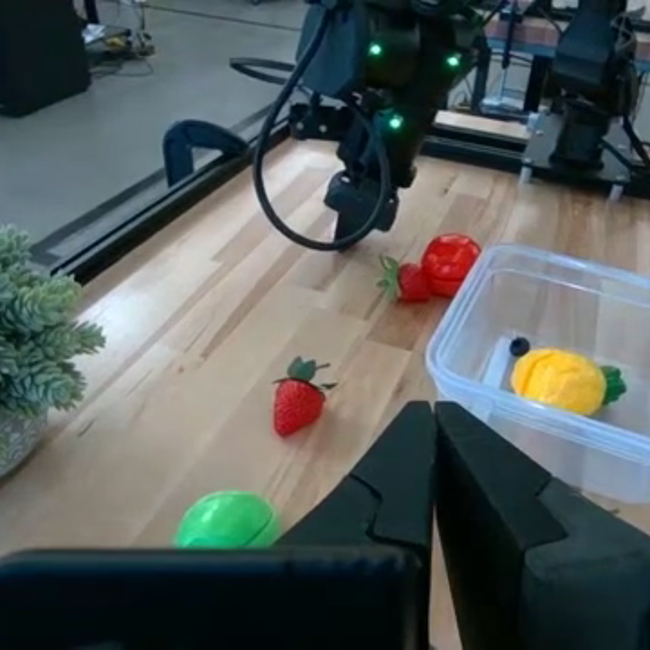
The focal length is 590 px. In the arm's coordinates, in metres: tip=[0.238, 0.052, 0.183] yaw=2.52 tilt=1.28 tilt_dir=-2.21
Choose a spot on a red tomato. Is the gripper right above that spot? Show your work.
Red tomato: pixel (454, 251)
Where the gripper would land: below the picture
Gap right in the picture ≈ 0.052 m
Gap up in the picture ≈ 0.351 m
Picture right, in the arm's axes = (cos(yaw), sin(yaw)) = (cos(2.52), sin(2.52)) = (-0.813, 0.582)
Picture up, in the arm's axes = (-sin(yaw), cos(yaw)) = (-0.582, -0.813)
Move = gap right × picture right + gap up × picture up = 0.052 × (-0.813, 0.582) + 0.351 × (-0.582, -0.813) = (-0.247, -0.255) m
Target = tip + move = (0.238, 0.052) + (-0.247, -0.255) = (-0.009, -0.203) m
Length of the move = √((-0.247)² + (-0.255)²) = 0.355 m
Lined up (within 0.02 m)? 0.355 ≥ 0.02, so no
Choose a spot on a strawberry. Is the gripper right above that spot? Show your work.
Strawberry: pixel (298, 405)
Where the gripper would land: below the picture
Gap right in the picture ≈ -0.057 m
Gap up in the picture ≈ 0.188 m
Picture right, in the arm's axes = (cos(yaw), sin(yaw)) = (cos(2.52), sin(2.52)) = (-0.813, 0.582)
Picture up, in the arm's axes = (-sin(yaw), cos(yaw)) = (-0.582, -0.813)
Move = gap right × picture right + gap up × picture up = -0.057 × (-0.813, 0.582) + 0.188 × (-0.582, -0.813) = (-0.063, -0.186) m
Target = tip + move = (0.238, 0.052) + (-0.063, -0.186) = (0.175, -0.134) m
Length of the move = √((-0.063)² + (-0.186)²) = 0.196 m
Lined up (within 0.02 m)? 0.196 ≥ 0.02, so no
